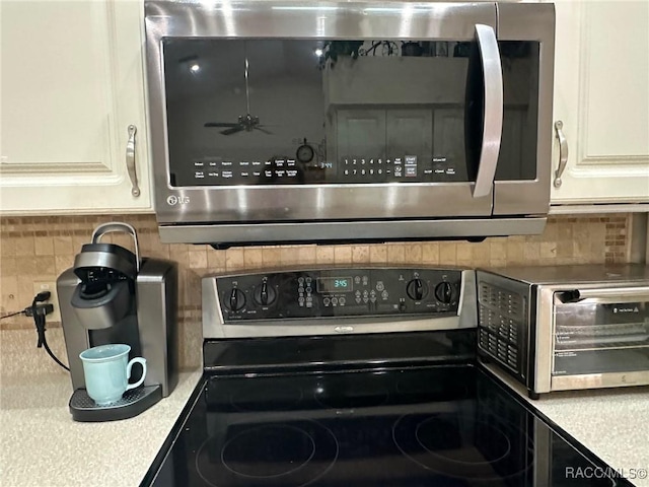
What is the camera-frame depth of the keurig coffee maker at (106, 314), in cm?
99.4
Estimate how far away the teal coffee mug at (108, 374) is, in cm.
93.5
